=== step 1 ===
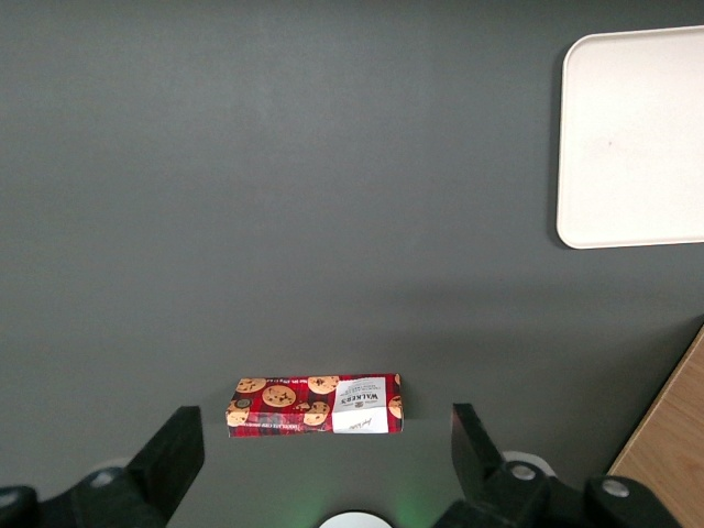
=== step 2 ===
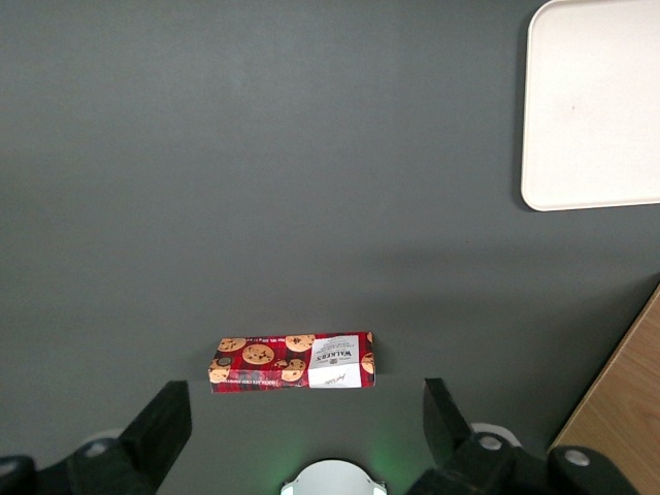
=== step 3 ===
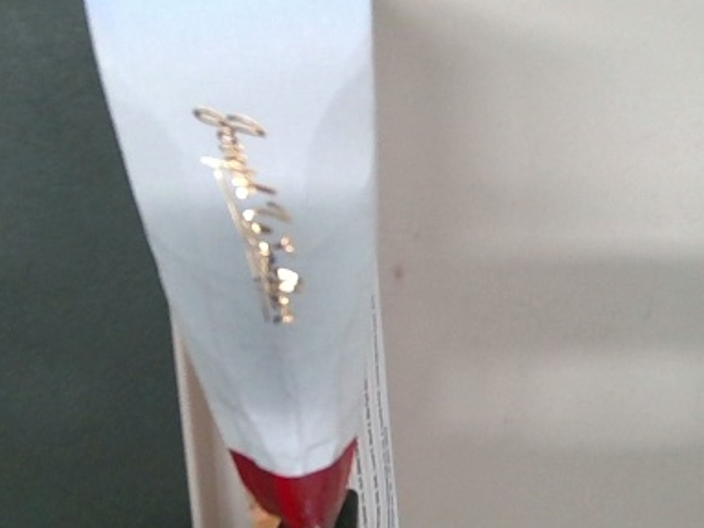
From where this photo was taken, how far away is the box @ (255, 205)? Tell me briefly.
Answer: 10.5 centimetres from the camera.
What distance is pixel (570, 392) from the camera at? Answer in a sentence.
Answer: That's 22.8 centimetres.
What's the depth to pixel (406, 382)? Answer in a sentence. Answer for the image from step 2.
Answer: I'd say 65.7 centimetres.
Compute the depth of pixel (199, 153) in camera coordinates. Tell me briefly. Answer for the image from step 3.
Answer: 10.4 centimetres or so.
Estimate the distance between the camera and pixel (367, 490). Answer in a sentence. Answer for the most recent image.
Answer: It's about 23.3 centimetres away.
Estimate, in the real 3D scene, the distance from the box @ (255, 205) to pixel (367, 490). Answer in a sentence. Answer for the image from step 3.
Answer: That's roughly 15.4 centimetres.
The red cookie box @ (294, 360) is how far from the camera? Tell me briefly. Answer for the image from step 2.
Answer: Roughly 58.9 centimetres from the viewpoint.
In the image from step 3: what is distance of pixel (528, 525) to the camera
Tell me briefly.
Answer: 23.5 centimetres.
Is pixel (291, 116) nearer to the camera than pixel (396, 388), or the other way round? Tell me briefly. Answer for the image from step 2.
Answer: Going with pixel (291, 116).
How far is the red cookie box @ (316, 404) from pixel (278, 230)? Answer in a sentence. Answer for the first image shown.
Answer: That's roughly 24.7 centimetres.
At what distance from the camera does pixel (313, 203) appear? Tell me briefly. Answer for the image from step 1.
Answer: 58.3 centimetres from the camera.
